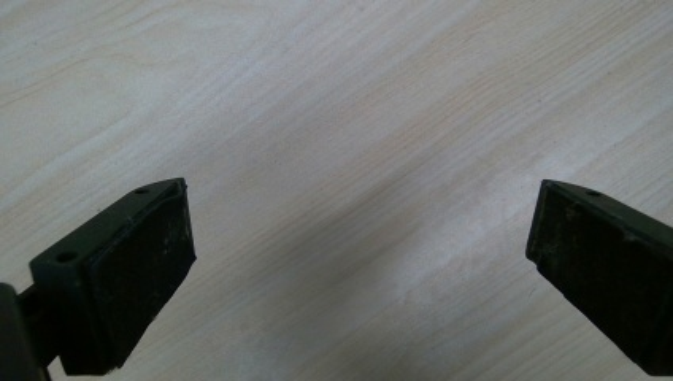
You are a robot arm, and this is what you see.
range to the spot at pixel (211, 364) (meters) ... 0.14
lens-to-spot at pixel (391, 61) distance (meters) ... 0.15
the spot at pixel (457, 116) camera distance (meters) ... 0.15
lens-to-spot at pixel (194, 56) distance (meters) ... 0.14
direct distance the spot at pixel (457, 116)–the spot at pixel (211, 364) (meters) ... 0.14
